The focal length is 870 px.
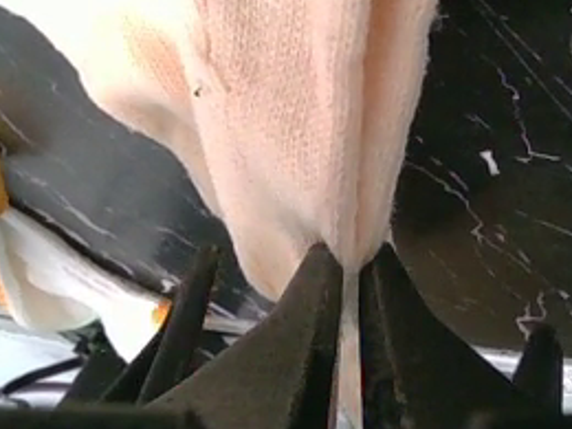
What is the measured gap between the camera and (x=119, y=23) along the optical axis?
167mm

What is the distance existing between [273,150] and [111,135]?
0.144m

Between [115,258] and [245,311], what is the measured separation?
6.8 cm

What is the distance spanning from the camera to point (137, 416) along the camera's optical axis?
0.034m

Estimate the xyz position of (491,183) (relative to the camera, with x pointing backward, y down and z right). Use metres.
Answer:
(-0.185, -0.007, 0.045)

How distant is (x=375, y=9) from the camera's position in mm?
110

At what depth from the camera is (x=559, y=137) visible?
0.159m

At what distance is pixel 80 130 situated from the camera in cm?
28.0

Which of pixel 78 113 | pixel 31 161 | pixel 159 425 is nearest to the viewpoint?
pixel 159 425

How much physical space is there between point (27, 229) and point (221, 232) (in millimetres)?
143

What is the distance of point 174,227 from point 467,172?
6.06 inches

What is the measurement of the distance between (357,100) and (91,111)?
158 mm

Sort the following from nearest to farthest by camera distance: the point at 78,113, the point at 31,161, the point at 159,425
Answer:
1. the point at 159,425
2. the point at 78,113
3. the point at 31,161

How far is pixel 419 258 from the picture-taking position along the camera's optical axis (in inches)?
9.39

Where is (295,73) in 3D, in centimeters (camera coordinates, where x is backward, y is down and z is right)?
(-12.3, -2.0, 0.2)

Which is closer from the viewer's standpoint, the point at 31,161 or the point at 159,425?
the point at 159,425

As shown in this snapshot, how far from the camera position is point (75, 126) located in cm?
27.8

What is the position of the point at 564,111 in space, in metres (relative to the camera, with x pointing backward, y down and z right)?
(-0.152, -0.019, 0.050)

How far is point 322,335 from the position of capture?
3.93 inches

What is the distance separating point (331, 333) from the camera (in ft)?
0.334
